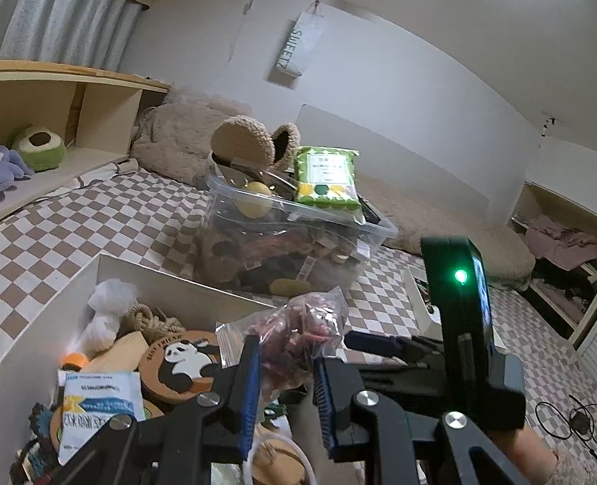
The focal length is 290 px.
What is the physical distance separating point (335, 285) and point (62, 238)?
556mm

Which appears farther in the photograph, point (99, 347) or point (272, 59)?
point (272, 59)

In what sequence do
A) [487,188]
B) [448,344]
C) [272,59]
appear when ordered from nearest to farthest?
1. [448,344]
2. [272,59]
3. [487,188]

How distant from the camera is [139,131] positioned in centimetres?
88.3

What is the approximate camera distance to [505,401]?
10.2 centimetres

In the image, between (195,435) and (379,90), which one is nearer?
(195,435)

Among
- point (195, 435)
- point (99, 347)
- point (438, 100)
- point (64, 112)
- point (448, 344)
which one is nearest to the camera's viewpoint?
point (195, 435)

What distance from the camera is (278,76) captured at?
1.120 metres

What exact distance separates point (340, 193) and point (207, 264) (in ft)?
0.877

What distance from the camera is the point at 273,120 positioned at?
47.07 inches

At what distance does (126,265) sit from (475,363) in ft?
1.049

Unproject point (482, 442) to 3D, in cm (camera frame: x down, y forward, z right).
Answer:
(4.9, 5.0, 4.8)

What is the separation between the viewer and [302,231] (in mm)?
511

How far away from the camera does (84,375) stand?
16.4 centimetres

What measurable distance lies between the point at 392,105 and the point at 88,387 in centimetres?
142.1

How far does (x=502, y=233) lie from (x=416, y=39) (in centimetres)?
107.8

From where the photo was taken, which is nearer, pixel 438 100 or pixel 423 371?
pixel 423 371

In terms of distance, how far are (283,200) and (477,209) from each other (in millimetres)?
1449

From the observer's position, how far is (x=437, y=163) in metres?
1.329

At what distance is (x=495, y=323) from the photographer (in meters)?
0.821

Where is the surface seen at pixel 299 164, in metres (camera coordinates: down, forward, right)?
(-0.145, 0.526, 0.003)

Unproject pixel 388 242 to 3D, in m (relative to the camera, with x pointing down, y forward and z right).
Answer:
(-0.003, 1.081, 0.346)

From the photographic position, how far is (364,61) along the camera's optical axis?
3.646 feet
